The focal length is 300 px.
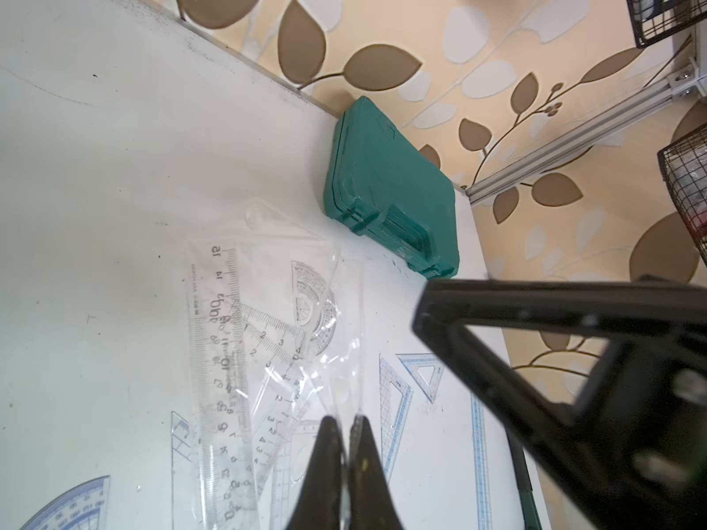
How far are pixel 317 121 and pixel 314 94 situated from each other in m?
0.060

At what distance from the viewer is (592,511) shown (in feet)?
0.282

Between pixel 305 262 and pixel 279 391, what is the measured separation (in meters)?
0.133

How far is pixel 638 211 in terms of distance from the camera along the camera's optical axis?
0.562 meters

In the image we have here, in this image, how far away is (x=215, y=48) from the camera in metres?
0.348

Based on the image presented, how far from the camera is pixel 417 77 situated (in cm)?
47.0

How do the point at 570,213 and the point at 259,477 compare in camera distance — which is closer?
the point at 259,477

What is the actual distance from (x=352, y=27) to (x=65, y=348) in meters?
0.441

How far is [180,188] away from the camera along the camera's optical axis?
10.72 inches

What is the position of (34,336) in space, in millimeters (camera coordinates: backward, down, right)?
(-182, 43, -204)

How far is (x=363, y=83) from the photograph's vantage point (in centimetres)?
46.4

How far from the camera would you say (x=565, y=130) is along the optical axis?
62.5cm

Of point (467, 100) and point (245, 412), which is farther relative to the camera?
point (467, 100)

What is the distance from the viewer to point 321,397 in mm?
303

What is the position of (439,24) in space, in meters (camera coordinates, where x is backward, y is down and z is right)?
(-0.402, -0.304, 0.115)

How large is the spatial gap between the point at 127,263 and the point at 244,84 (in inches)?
9.91

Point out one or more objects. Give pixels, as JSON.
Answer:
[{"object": "transparent straight ruler", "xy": [217, 367]}, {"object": "clear plastic ruler-set pouch", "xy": [276, 321]}]

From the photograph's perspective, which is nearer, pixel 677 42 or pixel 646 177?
pixel 677 42
